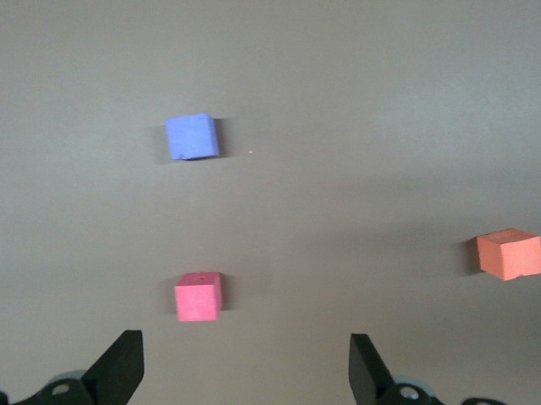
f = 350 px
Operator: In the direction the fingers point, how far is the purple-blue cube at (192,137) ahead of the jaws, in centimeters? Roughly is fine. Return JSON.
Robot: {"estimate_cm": 35}
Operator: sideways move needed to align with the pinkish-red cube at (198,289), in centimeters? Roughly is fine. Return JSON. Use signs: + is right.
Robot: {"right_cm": -10}
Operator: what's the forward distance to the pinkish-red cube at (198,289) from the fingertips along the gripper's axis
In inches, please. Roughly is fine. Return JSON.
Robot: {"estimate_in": 14}
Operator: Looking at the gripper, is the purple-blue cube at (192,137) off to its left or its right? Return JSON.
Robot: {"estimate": "left"}
